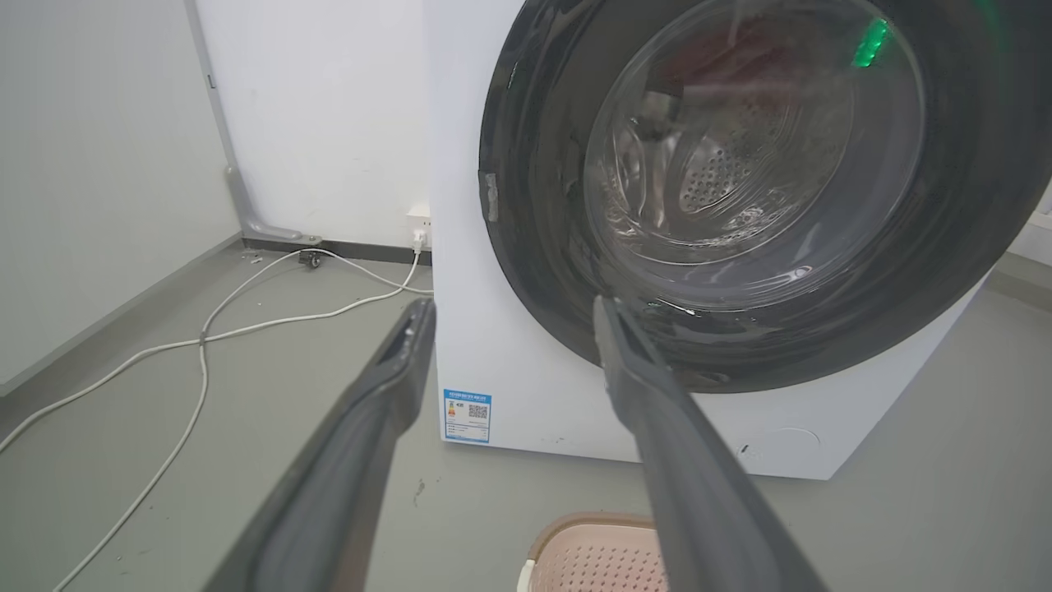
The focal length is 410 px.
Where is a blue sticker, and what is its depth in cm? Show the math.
Position in the image: (467, 414)
Edge pixels: (443, 416), (489, 417)
Apparent size = sqrt((489 - 443)**2 + (417 - 416)**2) = 46 px
True size ~ 7.3 cm
Depth = focal length * true size / apparent size = 410 * 7.3 / 46 = 65.1 cm
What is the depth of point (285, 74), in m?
0.949
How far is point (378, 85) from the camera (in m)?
0.951
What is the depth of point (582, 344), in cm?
47.9
